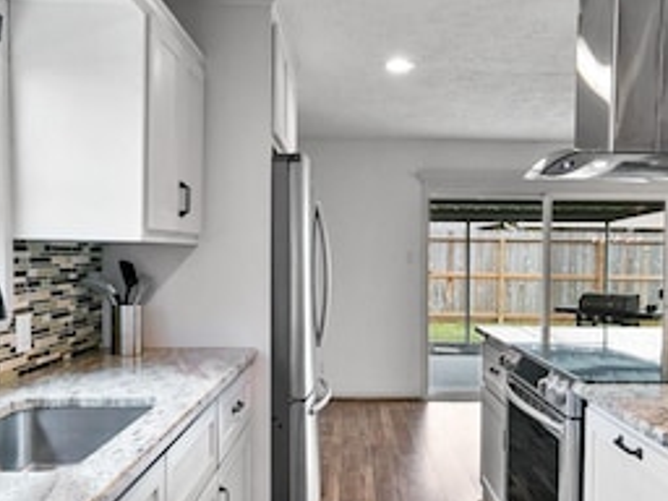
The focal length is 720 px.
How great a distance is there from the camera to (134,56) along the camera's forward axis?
7.36ft

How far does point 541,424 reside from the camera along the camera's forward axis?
2.45 metres

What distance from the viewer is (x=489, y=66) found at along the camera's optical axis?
13.0 feet

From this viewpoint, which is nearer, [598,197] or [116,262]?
[116,262]

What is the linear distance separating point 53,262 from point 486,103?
3217mm

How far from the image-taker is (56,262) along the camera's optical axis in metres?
2.63

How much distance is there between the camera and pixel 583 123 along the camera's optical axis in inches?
104

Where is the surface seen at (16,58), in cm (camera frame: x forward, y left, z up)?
(229, 99, 60)

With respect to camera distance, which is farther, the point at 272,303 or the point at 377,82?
the point at 377,82

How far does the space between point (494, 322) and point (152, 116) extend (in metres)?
4.98

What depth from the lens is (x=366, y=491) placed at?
390 cm

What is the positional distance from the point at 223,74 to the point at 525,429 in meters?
1.85

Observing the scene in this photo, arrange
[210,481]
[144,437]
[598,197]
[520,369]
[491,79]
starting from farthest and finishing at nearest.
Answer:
[598,197] → [491,79] → [520,369] → [210,481] → [144,437]

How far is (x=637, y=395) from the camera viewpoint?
1.95m

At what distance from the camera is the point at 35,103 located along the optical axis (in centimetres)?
229

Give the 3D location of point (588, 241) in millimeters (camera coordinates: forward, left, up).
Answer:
(6487, -2351, 88)

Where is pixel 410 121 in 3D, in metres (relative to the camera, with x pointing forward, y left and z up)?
(5.50, -0.61, 1.00)

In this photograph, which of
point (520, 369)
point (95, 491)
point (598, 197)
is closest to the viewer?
point (95, 491)

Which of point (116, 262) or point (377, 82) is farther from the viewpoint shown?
point (377, 82)

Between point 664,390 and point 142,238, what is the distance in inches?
64.0

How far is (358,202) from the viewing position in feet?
20.8

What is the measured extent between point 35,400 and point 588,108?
6.76ft

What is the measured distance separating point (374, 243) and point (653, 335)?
126 inches
